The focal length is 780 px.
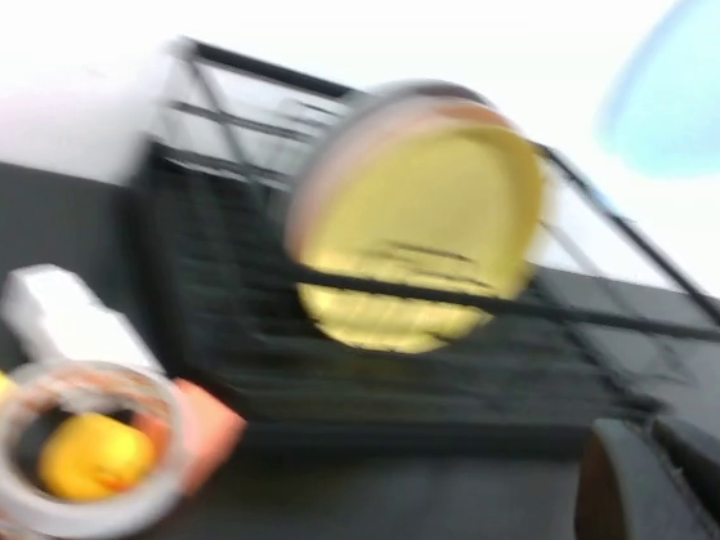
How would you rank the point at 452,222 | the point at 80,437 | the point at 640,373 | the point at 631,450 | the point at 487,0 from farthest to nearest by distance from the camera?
the point at 640,373
the point at 487,0
the point at 452,222
the point at 80,437
the point at 631,450

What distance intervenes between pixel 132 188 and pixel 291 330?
0.179m

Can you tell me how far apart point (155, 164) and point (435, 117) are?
253 mm

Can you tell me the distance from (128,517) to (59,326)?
13.2cm

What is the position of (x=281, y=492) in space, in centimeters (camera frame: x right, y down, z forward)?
(-4.5, 12.6, 43.9)

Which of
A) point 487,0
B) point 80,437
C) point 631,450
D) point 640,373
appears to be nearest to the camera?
point 631,450

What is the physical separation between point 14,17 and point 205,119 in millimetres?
163

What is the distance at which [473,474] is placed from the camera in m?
0.535

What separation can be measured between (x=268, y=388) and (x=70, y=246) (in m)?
0.175

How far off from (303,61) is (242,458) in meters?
0.354

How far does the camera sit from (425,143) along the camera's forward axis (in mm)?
515

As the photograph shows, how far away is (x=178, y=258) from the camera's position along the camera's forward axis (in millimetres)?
542

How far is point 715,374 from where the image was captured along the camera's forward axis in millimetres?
895

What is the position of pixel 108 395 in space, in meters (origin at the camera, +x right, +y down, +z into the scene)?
(-0.133, 0.066, 0.409)

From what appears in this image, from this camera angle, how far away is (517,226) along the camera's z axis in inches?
23.23

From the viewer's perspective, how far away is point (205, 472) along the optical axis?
425 mm

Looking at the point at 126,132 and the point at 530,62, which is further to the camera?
the point at 530,62

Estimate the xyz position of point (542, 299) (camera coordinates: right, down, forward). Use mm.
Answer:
(191, 31, 820)

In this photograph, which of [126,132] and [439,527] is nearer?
[439,527]

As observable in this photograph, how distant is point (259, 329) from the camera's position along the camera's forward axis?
543mm

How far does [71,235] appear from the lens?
55.0cm

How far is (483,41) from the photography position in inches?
28.19

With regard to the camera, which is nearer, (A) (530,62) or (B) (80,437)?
(B) (80,437)
